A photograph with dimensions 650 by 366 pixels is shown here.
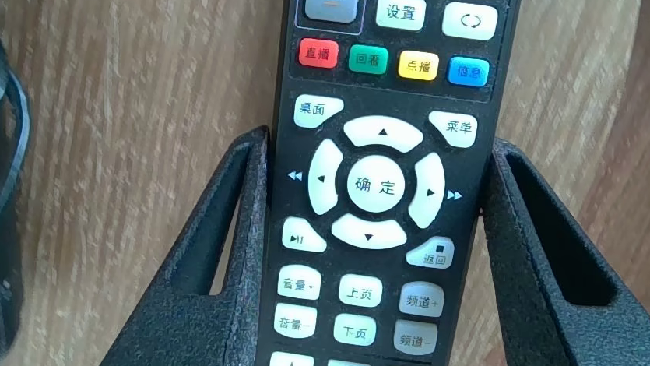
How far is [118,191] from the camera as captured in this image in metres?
0.141

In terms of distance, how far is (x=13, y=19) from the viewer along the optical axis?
12.7 centimetres

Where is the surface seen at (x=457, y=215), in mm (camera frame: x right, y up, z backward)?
(29, -7, -111)

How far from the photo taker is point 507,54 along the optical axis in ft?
0.330

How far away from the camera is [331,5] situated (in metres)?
0.101

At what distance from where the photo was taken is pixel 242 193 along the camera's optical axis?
0.100 meters

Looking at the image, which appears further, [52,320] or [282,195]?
[52,320]

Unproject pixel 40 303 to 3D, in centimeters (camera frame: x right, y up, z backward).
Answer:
(-8.6, -3.6, -15.4)

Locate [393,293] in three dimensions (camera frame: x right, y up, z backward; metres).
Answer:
(0.016, -0.026, -0.117)

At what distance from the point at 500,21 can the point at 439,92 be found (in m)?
0.018

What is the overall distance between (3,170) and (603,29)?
148 mm

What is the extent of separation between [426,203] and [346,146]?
21 millimetres

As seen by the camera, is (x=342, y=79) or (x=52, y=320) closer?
(x=342, y=79)

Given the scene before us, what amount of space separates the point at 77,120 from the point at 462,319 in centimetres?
11.9

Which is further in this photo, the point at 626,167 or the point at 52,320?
the point at 626,167

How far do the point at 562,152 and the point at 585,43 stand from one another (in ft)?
0.090

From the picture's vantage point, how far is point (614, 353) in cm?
6.9

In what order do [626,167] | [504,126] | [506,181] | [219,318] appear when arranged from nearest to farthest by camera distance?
1. [219,318]
2. [506,181]
3. [504,126]
4. [626,167]

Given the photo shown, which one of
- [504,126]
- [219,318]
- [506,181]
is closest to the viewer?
[219,318]

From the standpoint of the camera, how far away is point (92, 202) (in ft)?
0.465

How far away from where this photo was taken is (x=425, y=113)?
0.105 metres

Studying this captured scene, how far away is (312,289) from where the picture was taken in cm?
11.9

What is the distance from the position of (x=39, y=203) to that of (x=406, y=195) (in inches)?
4.07
